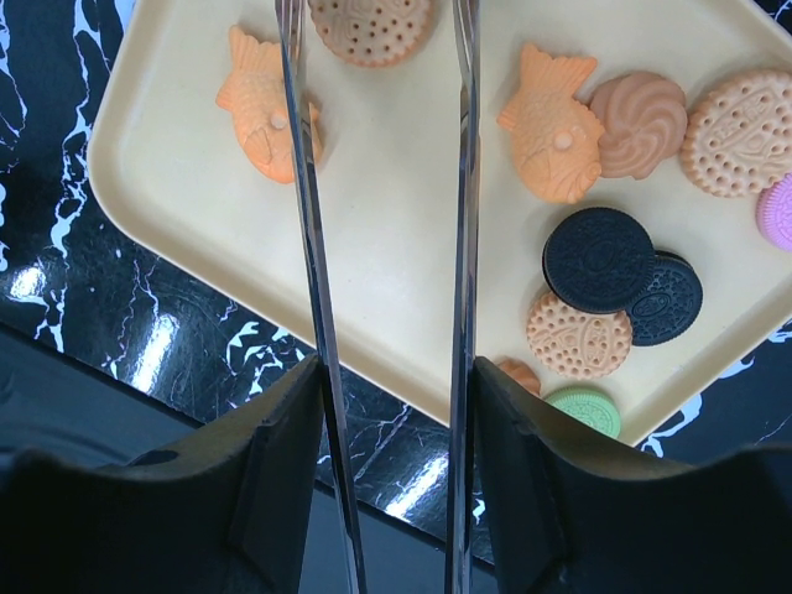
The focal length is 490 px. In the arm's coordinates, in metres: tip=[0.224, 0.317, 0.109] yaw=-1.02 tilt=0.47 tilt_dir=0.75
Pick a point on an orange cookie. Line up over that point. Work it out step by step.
Orange cookie: at (582, 345)
Spot straight below the gripper: (416, 264)
Error right in the image ~ 0.079 m
Error up in the image ~ -0.033 m
Image right, in the arm's axes = (cos(yaw), sin(yaw)) = (cos(-1.02), sin(-1.02)) = (0.523, -0.852)
Image up, in the arm's axes = (-sin(yaw), cos(yaw)) = (0.852, 0.523)
Move = error right * image right + error up * image up = 0.079 * (0.523, -0.852) + (-0.033) * (0.852, 0.523) = (0.013, -0.085) m
Goal = tip + move = (0.224, 0.317) + (0.013, -0.085) = (0.237, 0.232) m
Length of the move = sqrt(0.013**2 + (-0.085)**2) = 0.086 m
Lined up to begin with (within 0.02 m)? 0.086 >= 0.02, so no
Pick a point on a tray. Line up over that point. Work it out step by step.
Tray: at (175, 180)
Spot straight below the gripper: (416, 264)
Error right in the image ~ -0.114 m
Error up in the image ~ 0.040 m
Image right, in the arm's axes = (cos(yaw), sin(yaw)) = (cos(-1.02), sin(-1.02)) = (0.523, -0.852)
Image up, in the arm's axes = (-sin(yaw), cos(yaw)) = (0.852, 0.523)
Move = error right * image right + error up * image up = -0.114 * (0.523, -0.852) + 0.040 * (0.852, 0.523) = (-0.026, 0.118) m
Goal = tip + move = (0.224, 0.317) + (-0.026, 0.118) = (0.198, 0.435) m
Length of the move = sqrt((-0.026)**2 + 0.118**2) = 0.121 m
Lined up to begin with (within 0.02 m)? 0.121 >= 0.02, so no
